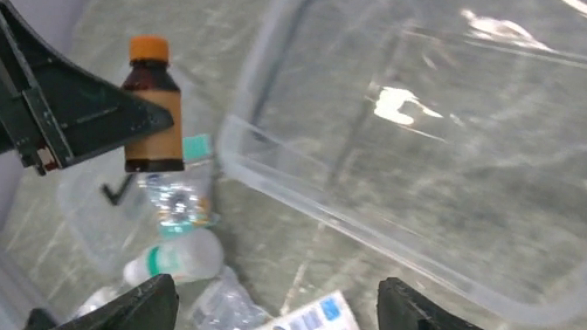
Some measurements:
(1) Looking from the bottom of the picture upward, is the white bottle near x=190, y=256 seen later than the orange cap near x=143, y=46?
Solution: no
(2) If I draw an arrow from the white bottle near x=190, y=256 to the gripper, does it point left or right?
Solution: right
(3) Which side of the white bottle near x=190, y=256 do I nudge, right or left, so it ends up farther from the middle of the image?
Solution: right
